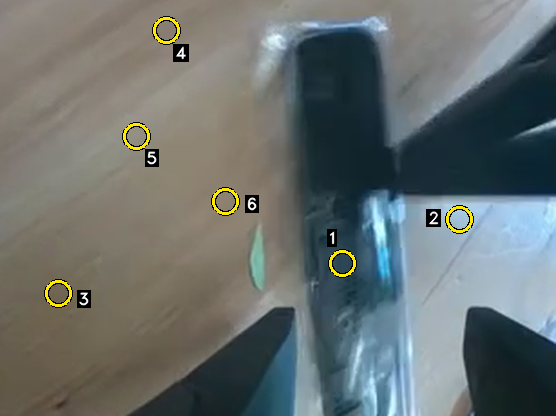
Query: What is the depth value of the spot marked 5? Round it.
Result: 9 centimetres
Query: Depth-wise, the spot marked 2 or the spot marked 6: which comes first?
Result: The spot marked 6
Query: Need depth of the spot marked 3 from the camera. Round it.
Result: 9 centimetres
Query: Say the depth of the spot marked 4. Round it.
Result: 9 centimetres
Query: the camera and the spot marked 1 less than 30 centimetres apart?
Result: Yes
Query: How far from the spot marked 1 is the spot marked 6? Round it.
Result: 4 centimetres
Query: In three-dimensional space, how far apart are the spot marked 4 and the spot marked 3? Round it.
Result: 4 centimetres
